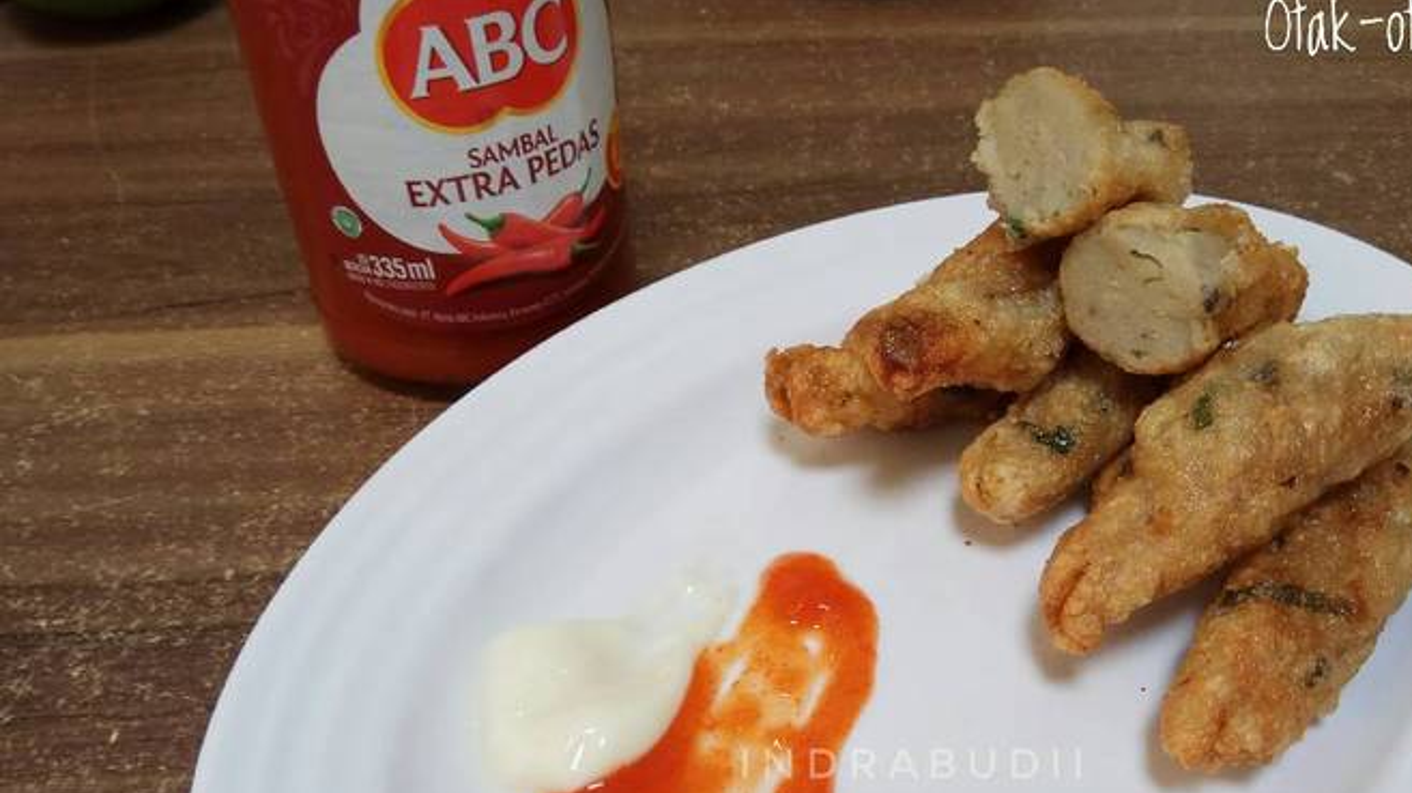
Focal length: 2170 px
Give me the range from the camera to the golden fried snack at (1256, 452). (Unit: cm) About 36.3 centimetres.
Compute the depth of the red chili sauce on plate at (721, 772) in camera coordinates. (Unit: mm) About 364 millimetres.
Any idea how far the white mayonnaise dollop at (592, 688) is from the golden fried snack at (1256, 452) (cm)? About 11.9 centimetres.
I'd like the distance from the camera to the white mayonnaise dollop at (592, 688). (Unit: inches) About 14.5 inches.
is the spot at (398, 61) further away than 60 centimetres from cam No.
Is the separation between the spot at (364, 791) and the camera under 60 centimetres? Yes.
